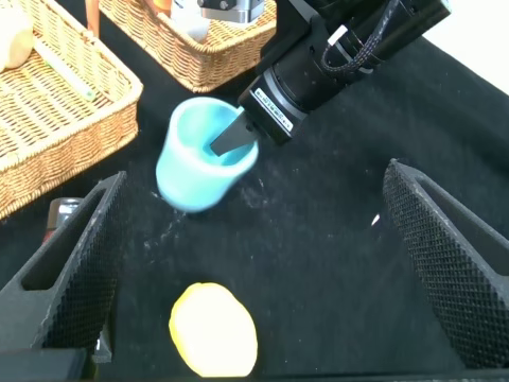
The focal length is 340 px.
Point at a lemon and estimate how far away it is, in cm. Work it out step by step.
Pixel: (213, 329)
Opposite edges: (169, 330), (256, 330)
Size in pixels = 256 - 169 = 87 px
Actual size: about 6.7 cm
Distance = focal length * actual size / size in pixels = 340 * 6.7 / 87 = 26.2 cm
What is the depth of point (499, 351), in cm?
7.3
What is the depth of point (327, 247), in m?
0.380
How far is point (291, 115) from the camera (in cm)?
26.8
